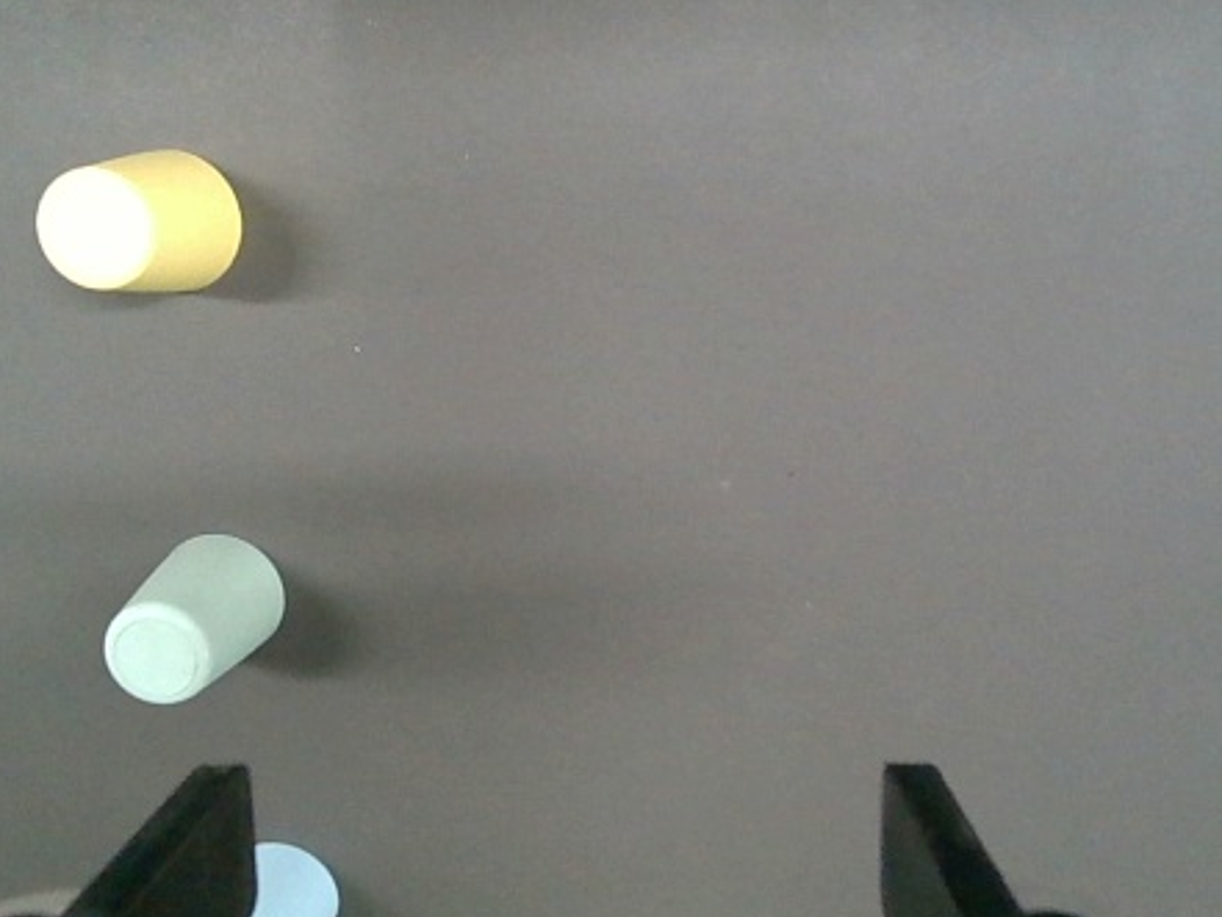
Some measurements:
| the yellow cup maximum length | 100 mm. |
| grip width for the yellow cup | 69 mm. |
